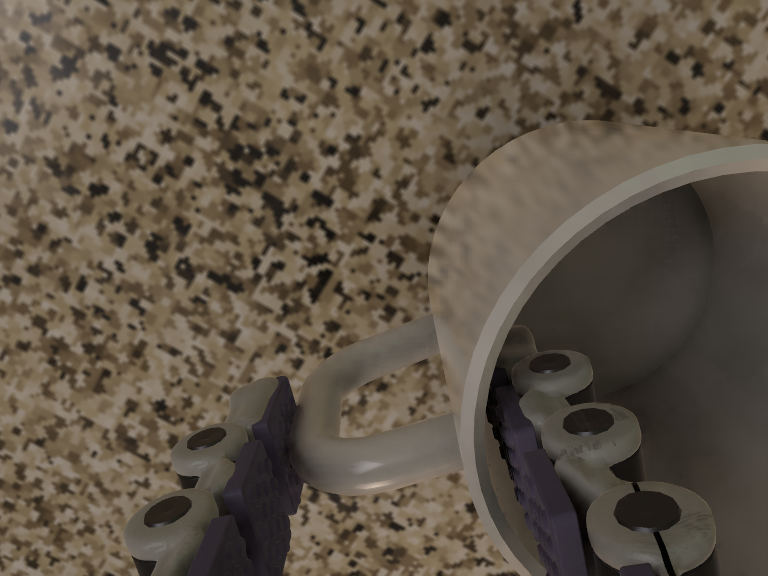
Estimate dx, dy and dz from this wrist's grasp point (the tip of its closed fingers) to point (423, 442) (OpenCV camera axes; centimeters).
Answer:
(0.6, -0.2, -1.5)

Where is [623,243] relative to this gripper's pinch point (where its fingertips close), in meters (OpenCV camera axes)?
(0.067, -0.043, 0.054)

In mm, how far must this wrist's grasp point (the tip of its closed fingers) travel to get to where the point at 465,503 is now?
135

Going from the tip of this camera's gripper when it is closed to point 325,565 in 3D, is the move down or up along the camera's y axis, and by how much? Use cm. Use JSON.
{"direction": "down", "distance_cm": 7.7}

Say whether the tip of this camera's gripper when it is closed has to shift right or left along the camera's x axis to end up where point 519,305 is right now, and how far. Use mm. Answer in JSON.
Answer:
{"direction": "right", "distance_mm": 20}

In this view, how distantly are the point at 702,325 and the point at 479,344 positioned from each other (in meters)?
0.12

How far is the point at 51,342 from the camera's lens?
24.9 centimetres

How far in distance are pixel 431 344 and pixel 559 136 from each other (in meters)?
0.06

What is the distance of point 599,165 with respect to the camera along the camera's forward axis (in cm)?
12.2

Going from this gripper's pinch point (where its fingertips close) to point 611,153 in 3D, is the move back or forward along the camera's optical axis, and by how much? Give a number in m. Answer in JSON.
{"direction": "back", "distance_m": 0.021}

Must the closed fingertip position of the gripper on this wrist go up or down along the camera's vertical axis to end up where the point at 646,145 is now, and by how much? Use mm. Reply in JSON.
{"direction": "up", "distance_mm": 55}

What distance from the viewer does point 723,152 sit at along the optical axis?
104mm

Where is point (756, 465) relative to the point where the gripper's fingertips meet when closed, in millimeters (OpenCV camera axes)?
(83, 9, 13)

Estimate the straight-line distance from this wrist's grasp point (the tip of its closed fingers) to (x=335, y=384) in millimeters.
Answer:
29

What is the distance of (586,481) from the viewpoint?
0.10 metres

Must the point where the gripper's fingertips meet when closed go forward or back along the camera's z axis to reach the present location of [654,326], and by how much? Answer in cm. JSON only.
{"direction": "forward", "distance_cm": 6.1}

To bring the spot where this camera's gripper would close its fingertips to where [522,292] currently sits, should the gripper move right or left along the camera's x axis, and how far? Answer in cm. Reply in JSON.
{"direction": "right", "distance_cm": 2.0}

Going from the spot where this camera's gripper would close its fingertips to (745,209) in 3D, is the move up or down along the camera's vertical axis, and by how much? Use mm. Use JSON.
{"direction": "up", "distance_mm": 50}

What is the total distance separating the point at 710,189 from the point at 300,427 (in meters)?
0.12

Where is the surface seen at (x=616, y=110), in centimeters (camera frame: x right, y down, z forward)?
(7.5, -5.7, 22.7)
